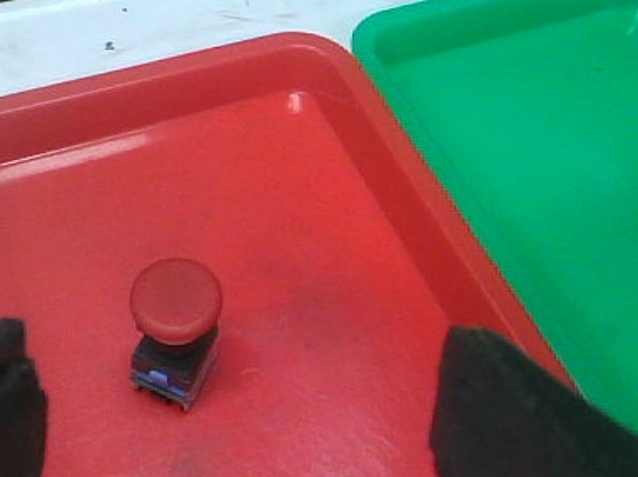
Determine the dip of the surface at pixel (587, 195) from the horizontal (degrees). Roughly 1°.
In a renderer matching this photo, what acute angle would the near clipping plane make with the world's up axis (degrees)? Roughly 55°.
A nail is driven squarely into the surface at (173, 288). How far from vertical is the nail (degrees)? Roughly 1°.
